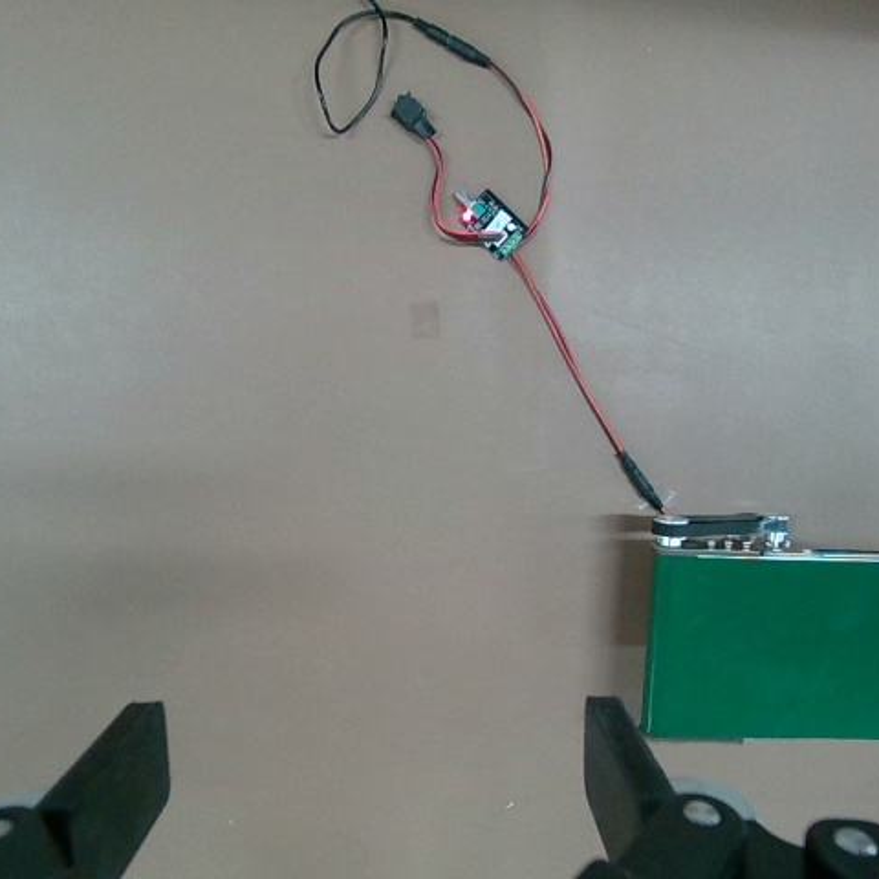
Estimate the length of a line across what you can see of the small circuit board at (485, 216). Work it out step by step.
Physical size: about 6.5 cm
Edges: (459, 190), (515, 246)
Size in the image = sqrt((515 - 459)^2 + (246 - 190)^2) = 79 px
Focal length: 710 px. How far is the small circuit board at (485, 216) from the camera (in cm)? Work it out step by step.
Distance from the camera = focal length * physical size / size in the image = 710 * 6.5 / 79 = 58.4 cm
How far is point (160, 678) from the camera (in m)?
0.613
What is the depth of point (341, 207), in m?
0.578
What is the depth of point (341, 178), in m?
0.575
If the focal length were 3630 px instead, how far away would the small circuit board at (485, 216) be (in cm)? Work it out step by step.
Distance from the camera = focal length * physical size / size in the image = 3630 * 6.5 / 79 = 298.7 cm
